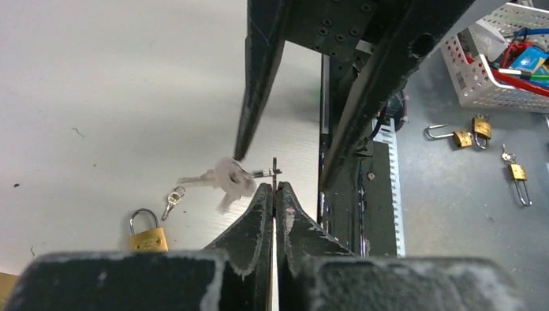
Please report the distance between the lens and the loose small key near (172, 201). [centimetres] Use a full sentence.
Seen from the camera, the loose small key near (172, 201) lies at a depth of 40.4 centimetres.
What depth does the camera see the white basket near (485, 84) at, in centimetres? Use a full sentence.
The estimated depth of the white basket near (485, 84) from the camera is 56.2 centimetres.
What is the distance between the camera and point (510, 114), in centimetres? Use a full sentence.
The estimated depth of point (510, 114) from the camera is 66.1 centimetres.
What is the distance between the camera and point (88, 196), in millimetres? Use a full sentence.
Point (88, 196) is at a depth of 380 millimetres.
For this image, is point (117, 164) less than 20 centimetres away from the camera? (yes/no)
No.
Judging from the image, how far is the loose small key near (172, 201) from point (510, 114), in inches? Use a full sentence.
The actual distance between the loose small key near (172, 201) and point (510, 114) is close to 25.8 inches.
